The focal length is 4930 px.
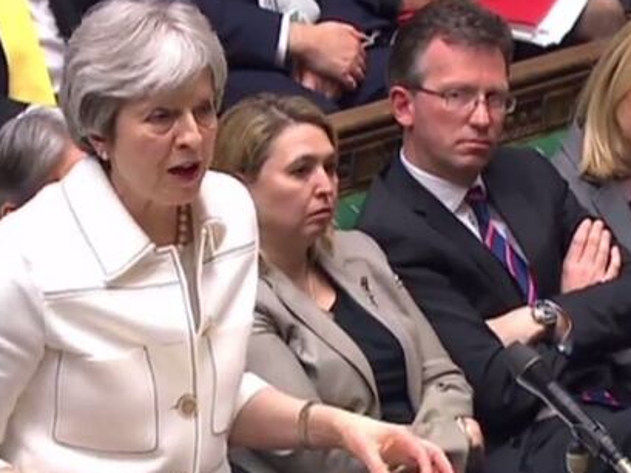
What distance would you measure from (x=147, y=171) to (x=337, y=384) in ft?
6.13

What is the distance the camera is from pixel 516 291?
27.9 ft

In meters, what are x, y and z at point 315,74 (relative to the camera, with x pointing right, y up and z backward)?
(0.00, 0.32, -9.80)

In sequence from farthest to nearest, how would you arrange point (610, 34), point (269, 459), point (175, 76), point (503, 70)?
point (610, 34)
point (503, 70)
point (269, 459)
point (175, 76)

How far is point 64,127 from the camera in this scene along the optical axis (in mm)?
7701

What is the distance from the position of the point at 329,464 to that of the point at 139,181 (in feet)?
5.53

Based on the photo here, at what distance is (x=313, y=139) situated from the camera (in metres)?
7.76

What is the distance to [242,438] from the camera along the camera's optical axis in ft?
19.9

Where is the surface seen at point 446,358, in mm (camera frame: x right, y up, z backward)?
(211, -196, -7931)

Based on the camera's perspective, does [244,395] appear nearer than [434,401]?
Yes

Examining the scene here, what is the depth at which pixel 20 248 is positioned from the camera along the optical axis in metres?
5.61

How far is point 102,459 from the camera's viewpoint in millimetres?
5748

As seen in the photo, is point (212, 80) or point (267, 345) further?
point (267, 345)

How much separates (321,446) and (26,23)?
3.33 meters

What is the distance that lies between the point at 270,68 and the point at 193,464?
3.87m

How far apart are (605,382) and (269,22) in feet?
4.43

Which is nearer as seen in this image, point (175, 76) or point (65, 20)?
point (175, 76)

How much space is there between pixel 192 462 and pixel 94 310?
30 centimetres

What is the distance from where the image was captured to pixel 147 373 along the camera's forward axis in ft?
18.8

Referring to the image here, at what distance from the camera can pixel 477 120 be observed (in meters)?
8.42

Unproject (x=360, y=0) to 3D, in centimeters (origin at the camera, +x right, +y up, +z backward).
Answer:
(9, 50, -1035)

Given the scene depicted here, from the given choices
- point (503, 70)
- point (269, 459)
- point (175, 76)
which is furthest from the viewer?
point (503, 70)

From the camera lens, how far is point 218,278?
5865mm
